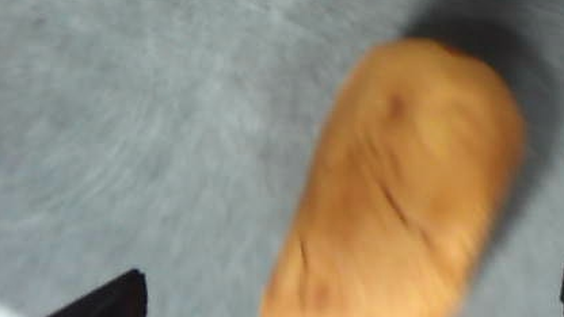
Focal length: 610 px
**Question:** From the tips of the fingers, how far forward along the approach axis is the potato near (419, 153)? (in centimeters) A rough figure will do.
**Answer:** The potato near (419, 153) is 2 centimeters ahead.

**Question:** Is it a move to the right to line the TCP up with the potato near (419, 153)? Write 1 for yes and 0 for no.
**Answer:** 1

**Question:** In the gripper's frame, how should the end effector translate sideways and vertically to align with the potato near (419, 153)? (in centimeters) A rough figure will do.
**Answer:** It's 1 centimeter to the right and 2 centimeters up.

